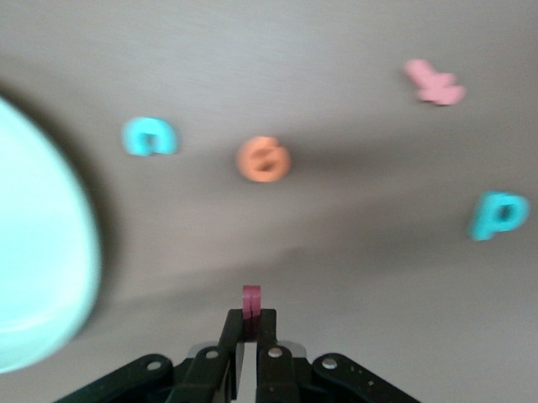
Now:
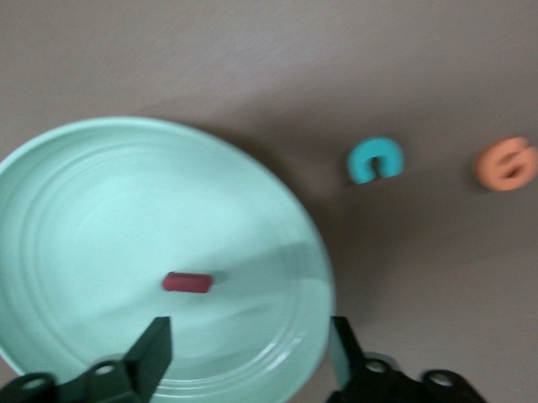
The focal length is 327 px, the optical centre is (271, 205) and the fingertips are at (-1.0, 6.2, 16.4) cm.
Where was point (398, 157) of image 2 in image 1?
[170, 138]
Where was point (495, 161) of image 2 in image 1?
[250, 153]
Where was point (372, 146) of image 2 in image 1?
[147, 124]
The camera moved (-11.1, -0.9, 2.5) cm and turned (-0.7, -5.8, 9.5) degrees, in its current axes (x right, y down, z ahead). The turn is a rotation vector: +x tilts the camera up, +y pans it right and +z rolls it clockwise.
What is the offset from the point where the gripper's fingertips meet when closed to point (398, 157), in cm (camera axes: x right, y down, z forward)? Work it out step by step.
Match in image 1: (170, 138)
Lens distortion: small
With the camera's turn undone = (170, 138) rotated by (0.7, 5.8, -9.5) degrees = (195, 150)
Parallax in x = 195 − 398 = -203 px
Pixels from centre = 195 − 271 = -76 px
Depth = (focal length × move right − pixels from centre × move ahead) / parallax = (327 × (-11.1) − (-76) × 2.5) / (-203) = (-3629.7 − (-190)) / (-203) = -3439.7 / (-203) = 16.9 cm
Right of the camera = (x − centre x) × depth / focal length = (398 − 271) × 16.9 / 327 = 6.6 cm
Down from the camera = (y − centre y) × depth / focal length = (157 − 205) × 16.9 / 327 = -2.5 cm
Offset = (right, down, depth) − fingertips = (6.6, -2.5, 16.9) − (-1.0, 6.2, 16.4) = (7.6, -8.7, 0.5) cm
Between the fingers? no
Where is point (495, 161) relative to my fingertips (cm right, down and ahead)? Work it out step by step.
Match in image 1: (250, 153)
Lens distortion: small
With the camera's turn undone = (250, 153) rotated by (0.7, 5.8, -9.5) degrees = (274, 150)
Parallax in x = 274 − 495 = -221 px
Pixels from centre = 274 − 271 = 3 px
Depth = (focal length × move right − pixels from centre × move ahead) / parallax = (327 × (-11.1) − 3 × 2.5) / (-221) = (-3629.7 − 7.5) / (-221) = -3637.2 / (-221) = 16.5 cm
Right of the camera = (x − centre x) × depth / focal length = (495 − 271) × 16.5 / 327 = 11.3 cm
Down from the camera = (y − centre y) × depth / focal length = (161 − 205) × 16.5 / 327 = -2.2 cm
Offset = (right, down, depth) − fingertips = (11.3, -2.2, 16.5) − (-1.0, 6.2, 16.4) = (12.3, -8.4, 0.1) cm
Between the fingers? no
